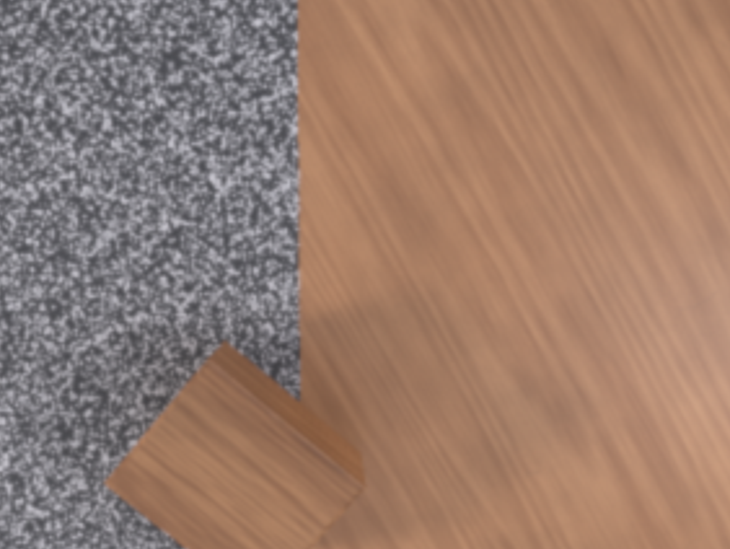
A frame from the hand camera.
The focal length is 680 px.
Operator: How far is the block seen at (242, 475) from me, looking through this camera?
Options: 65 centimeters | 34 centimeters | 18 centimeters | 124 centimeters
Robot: 18 centimeters
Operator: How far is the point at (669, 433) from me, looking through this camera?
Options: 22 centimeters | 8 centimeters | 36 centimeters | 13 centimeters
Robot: 22 centimeters
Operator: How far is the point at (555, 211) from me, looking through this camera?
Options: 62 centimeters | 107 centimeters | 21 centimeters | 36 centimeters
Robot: 21 centimeters
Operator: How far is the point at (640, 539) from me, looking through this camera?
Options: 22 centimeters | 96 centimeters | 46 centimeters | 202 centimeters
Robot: 22 centimeters
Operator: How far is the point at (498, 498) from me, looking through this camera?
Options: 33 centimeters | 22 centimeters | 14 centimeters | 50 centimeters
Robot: 22 centimeters
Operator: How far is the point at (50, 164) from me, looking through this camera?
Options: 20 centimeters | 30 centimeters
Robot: 20 centimeters
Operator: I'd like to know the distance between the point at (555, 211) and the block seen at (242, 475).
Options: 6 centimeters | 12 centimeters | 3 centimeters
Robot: 12 centimeters
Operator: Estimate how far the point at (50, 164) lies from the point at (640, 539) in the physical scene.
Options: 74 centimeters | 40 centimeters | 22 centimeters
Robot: 22 centimeters
